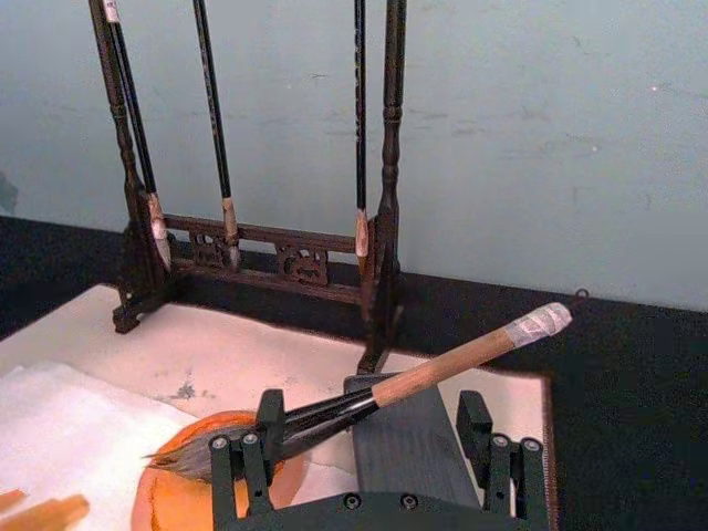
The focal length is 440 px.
The range from the camera to pixel (x=124, y=72) is 13.9 inches.
Pixel (x=624, y=25) and pixel (x=570, y=253) sit about 8.3 inches from each other.
In this image, the depth of pixel (x=19, y=308) is roughly 19.1 inches.
The distance from the camera to pixel (x=570, y=253) is 18.1 inches.
Seen from the camera, pixel (x=443, y=269) lies at a depth of 20.4 inches.
In the real scene, pixel (x=224, y=105) and pixel (x=443, y=269) are separated by 13.0 inches, point to point.
